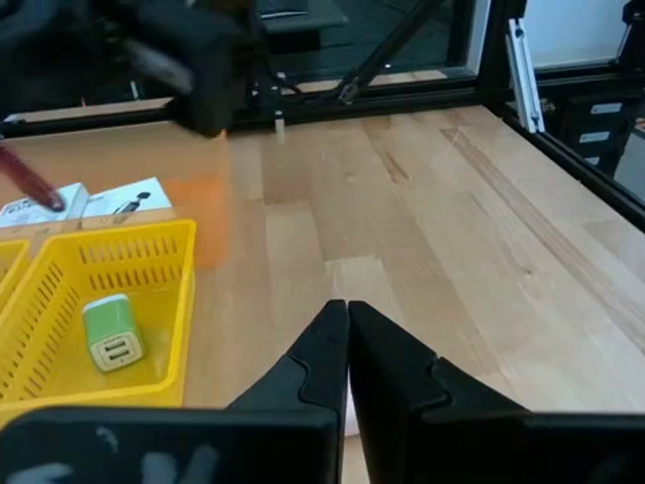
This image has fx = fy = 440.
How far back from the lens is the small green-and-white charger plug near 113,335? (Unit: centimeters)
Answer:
Estimated at 27.1 centimeters.
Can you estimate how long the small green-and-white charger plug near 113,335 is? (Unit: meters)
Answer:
Estimated 0.045 meters.
